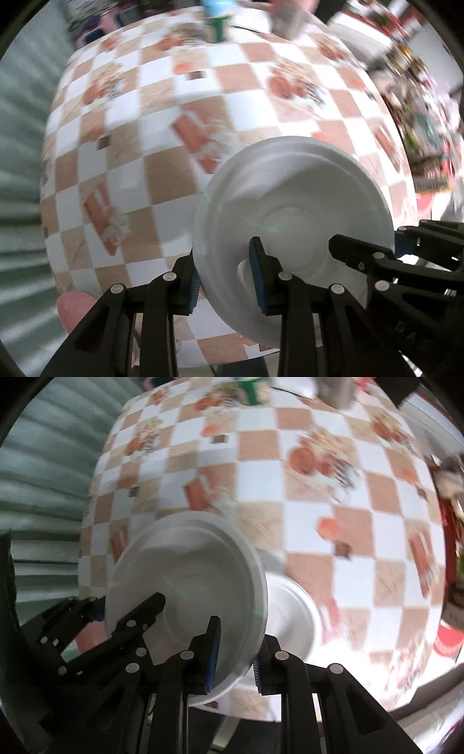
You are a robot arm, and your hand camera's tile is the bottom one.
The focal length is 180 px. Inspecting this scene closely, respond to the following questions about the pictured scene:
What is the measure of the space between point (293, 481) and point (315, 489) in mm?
29

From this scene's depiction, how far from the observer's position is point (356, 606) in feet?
0.582

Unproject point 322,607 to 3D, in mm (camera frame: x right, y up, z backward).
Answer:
(105, -40, -187)

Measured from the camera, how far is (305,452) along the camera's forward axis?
186mm

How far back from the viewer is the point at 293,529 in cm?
19.4

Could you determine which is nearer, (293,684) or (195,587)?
(293,684)

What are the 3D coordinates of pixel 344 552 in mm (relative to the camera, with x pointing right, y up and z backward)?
(133, 25, -181)

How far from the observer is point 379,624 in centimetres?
16.8

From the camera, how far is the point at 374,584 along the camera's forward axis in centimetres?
17.1

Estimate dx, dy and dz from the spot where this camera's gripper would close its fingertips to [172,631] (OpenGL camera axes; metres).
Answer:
(-0.050, -0.011, -0.005)

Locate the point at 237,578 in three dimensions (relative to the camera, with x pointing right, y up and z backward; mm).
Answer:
(3, -4, -122)

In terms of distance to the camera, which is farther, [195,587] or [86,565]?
[86,565]

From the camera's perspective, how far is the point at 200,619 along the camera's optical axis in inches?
5.22

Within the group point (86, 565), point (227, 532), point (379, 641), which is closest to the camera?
point (227, 532)

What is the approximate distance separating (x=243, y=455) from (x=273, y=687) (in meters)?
0.253

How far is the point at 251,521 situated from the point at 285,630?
0.132 m

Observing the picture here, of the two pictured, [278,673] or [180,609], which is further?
[180,609]

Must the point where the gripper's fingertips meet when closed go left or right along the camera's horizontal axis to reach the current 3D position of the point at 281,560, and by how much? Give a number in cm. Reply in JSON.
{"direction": "right", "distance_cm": 5.5}

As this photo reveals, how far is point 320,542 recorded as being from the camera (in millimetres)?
188

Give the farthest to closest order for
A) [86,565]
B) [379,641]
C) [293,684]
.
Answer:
[86,565] > [379,641] > [293,684]

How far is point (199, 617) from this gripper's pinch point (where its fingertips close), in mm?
27

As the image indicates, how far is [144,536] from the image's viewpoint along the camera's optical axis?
129 millimetres

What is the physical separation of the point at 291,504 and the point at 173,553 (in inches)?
5.80

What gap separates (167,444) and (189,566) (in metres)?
0.247

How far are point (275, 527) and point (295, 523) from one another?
23mm

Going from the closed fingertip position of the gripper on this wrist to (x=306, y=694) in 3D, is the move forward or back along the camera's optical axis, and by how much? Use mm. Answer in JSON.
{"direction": "back", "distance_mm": 78}

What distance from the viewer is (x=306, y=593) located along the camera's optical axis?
187 mm
